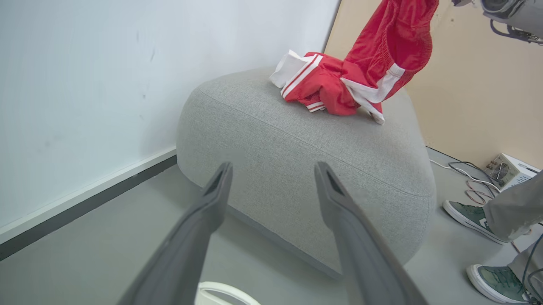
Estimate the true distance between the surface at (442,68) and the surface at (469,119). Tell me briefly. roughly 356 mm
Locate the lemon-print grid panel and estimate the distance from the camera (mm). This photo doesn't show any lemon-print grid panel.
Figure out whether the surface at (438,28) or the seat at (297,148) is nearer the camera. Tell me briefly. The seat at (297,148), I think.
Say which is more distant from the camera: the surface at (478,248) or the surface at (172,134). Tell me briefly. That's the surface at (478,248).
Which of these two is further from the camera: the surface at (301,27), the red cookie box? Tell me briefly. The camera can't see the red cookie box from here.
